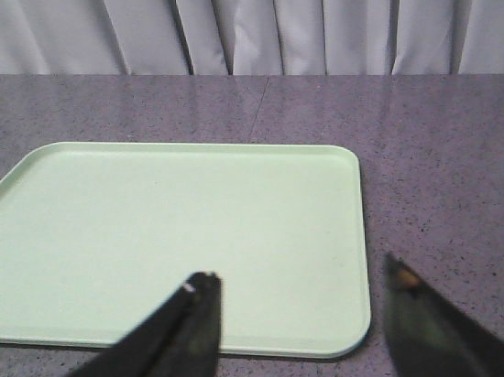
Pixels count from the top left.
Input: Left or right of the claw is the tray @ (108, 222)?
Output: left
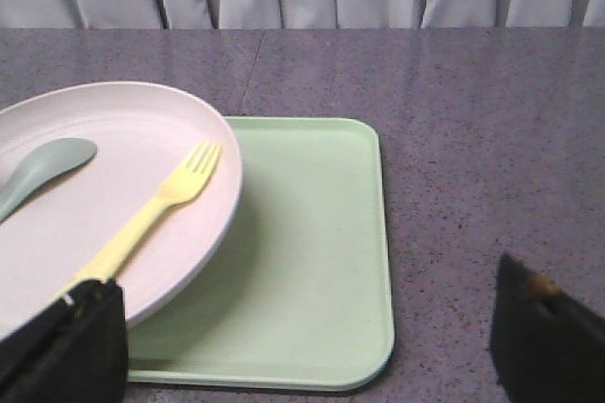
Input: Left or right of the claw is the cream plate @ (145, 125)?
Output: left
